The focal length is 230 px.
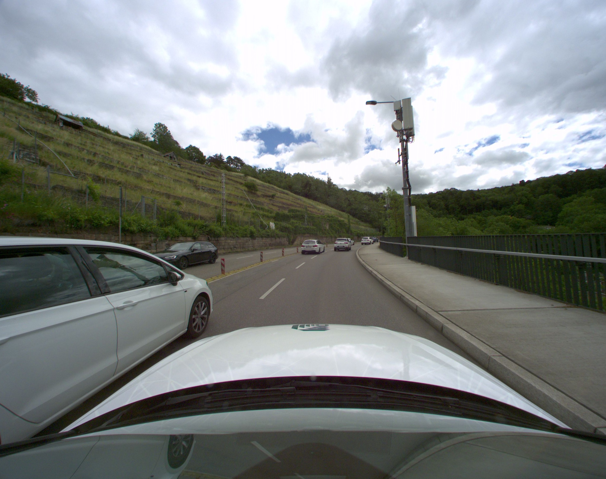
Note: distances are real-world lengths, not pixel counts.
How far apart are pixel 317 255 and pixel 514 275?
1519 cm

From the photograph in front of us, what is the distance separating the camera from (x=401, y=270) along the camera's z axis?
9.06m

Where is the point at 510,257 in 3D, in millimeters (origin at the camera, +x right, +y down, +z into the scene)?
(4969, 471, 5530)

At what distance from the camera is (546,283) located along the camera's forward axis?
4649mm

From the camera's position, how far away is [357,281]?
8170 mm

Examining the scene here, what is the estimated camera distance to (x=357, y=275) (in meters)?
9.49

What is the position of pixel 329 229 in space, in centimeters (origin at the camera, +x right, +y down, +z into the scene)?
(640, -255, 6471)

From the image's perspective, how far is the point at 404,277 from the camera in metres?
7.76

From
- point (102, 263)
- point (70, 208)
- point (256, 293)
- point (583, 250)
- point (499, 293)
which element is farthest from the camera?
point (70, 208)

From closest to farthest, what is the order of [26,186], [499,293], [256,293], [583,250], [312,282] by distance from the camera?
[583,250] < [499,293] < [256,293] < [312,282] < [26,186]

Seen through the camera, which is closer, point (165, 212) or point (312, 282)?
point (312, 282)

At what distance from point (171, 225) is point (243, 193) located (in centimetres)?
3519

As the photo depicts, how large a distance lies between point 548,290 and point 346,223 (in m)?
71.6

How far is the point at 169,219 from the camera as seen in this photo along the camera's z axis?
17.6m

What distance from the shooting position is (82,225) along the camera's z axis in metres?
10.8

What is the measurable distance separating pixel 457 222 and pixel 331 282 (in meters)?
67.8

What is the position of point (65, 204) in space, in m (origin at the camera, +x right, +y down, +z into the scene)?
(-11.60, -1.58, 10.90)

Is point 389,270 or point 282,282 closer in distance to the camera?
point 282,282

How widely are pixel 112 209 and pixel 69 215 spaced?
3.33 m

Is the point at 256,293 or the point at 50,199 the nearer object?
the point at 256,293

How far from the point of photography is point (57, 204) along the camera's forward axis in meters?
10.9

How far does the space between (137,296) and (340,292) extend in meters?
5.13

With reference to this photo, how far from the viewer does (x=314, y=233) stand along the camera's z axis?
53.4 m
